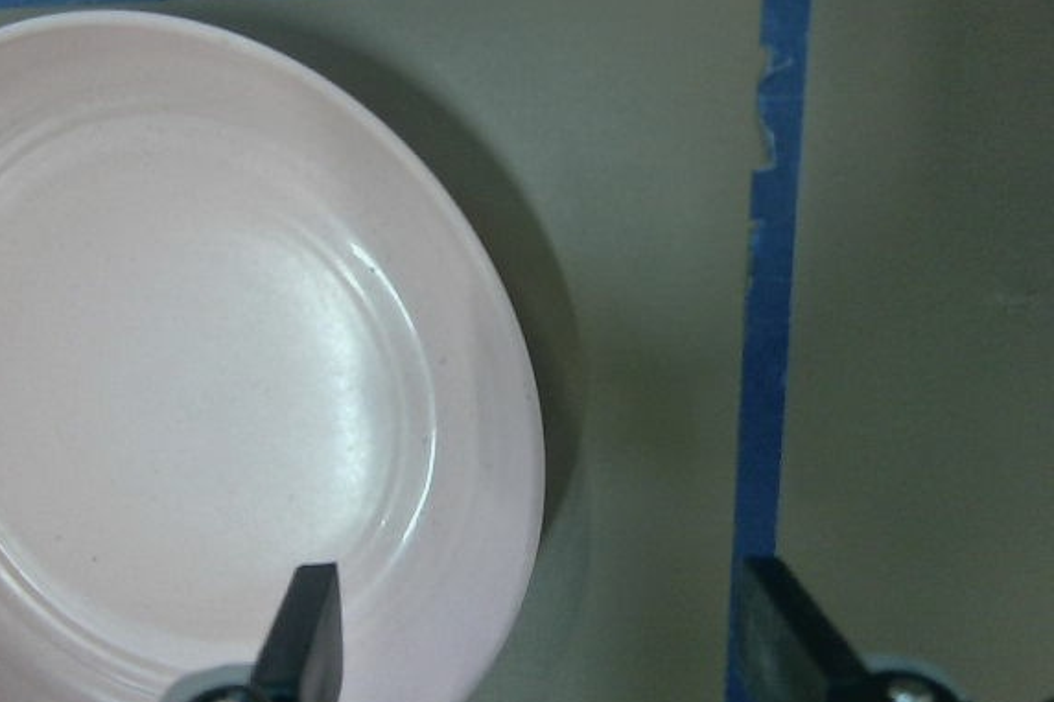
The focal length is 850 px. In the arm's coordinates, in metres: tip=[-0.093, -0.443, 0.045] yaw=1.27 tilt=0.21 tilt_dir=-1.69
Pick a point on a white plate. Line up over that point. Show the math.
White plate: pixel (199, 351)
Going straight down, the gripper lands at: (566, 486)
Offset right in the picture ≈ -0.095 m
Offset up in the picture ≈ 0.033 m
Picture right, in the arm's axes = (cos(yaw), sin(yaw)) = (cos(1.27), sin(1.27)) = (0.296, 0.955)
Picture up, in the arm's axes = (-sin(yaw), cos(yaw)) = (-0.955, 0.296)
Move = offset right × picture right + offset up × picture up = -0.095 × (0.296, 0.955) + 0.033 × (-0.955, 0.296) = (-0.060, -0.081) m
Goal = tip + move = (-0.093, -0.443) + (-0.060, -0.081) = (-0.153, -0.524) m
Distance to move = √((-0.060)² + (-0.081)²) = 0.101 m
Lined up before moving (within 0.02 m)? 0.101 ≥ 0.02, so no
